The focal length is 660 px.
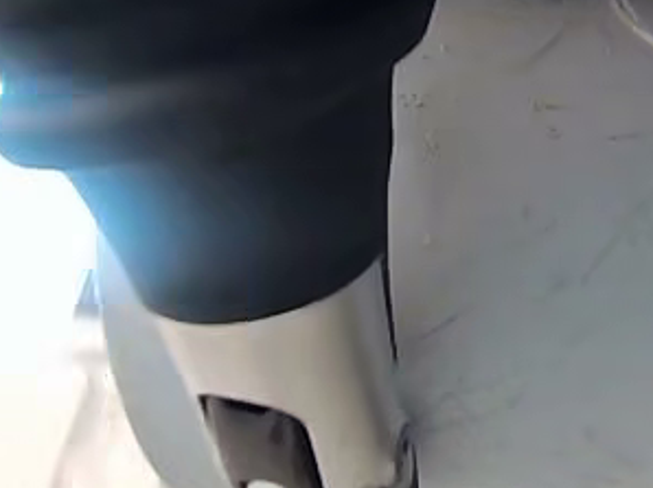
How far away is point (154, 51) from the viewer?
5.3cm

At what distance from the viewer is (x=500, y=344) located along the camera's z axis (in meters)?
0.085

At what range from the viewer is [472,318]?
0.085m

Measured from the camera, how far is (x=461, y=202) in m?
0.083

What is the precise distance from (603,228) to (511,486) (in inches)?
1.52

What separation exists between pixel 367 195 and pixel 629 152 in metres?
0.036

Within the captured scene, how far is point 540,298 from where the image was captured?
82mm

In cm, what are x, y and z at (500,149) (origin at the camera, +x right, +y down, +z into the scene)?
(2.2, -1.2, 8.2)

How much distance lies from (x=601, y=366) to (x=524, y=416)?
0.040ft

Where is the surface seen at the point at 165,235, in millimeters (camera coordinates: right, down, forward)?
(-16, -1, 66)

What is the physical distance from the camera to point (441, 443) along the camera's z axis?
0.299 feet

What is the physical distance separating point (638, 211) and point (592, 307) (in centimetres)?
1.3

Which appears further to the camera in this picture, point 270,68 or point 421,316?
point 421,316

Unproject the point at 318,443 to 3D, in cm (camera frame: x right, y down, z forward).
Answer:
(-0.1, 2.4, 8.2)

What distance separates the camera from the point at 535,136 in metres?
0.081

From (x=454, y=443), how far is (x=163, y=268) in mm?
48

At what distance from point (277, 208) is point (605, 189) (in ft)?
0.138

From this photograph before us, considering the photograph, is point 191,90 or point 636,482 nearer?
point 191,90

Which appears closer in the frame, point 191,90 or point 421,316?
point 191,90

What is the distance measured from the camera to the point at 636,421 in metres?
0.084

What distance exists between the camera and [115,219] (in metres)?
0.065
